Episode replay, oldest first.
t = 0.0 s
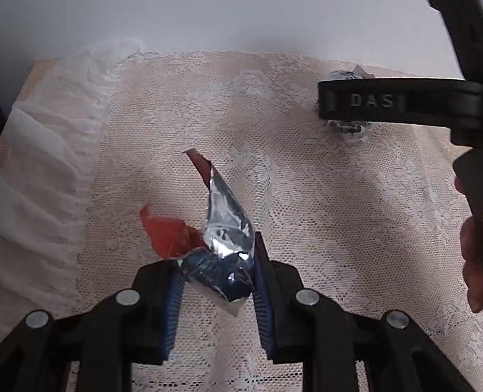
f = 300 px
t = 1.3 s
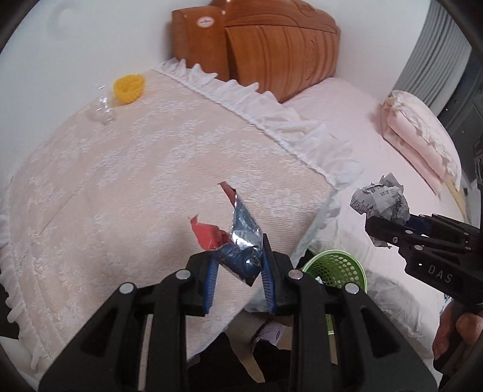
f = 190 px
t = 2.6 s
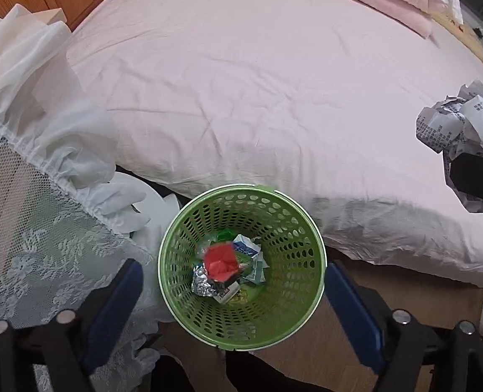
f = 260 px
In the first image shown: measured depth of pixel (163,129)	22.4 cm
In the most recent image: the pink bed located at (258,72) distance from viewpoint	52.6 cm
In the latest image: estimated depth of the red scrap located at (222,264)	53.7 cm
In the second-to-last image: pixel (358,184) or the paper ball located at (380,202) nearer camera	the paper ball located at (380,202)
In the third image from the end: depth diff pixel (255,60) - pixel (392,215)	5.8 cm
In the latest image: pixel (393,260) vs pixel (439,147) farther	pixel (393,260)
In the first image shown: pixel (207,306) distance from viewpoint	17.2 cm
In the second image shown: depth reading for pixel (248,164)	26.2 cm
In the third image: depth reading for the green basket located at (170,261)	40.8 cm
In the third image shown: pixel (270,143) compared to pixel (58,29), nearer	pixel (58,29)
